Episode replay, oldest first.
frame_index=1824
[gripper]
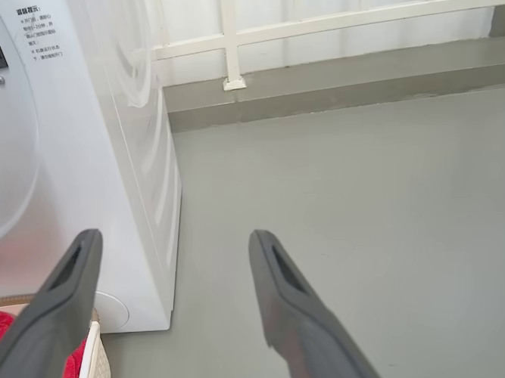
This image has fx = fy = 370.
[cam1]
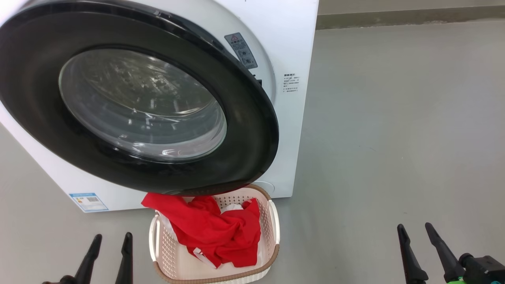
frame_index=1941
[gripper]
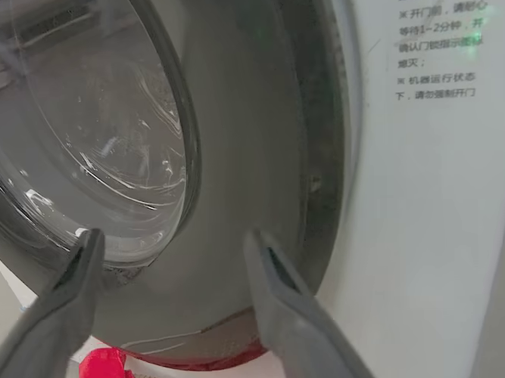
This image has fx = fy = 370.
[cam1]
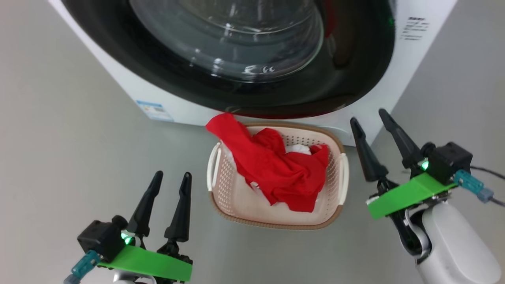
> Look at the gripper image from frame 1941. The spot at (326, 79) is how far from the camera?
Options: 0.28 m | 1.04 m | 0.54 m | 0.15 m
0.15 m
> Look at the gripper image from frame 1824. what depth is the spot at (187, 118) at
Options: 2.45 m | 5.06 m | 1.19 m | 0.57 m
1.19 m
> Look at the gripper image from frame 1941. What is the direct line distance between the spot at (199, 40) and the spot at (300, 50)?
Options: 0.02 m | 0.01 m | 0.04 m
0.04 m
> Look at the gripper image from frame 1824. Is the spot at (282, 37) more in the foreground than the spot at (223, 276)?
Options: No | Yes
No
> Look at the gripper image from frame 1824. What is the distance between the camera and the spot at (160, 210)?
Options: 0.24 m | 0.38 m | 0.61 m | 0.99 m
0.61 m
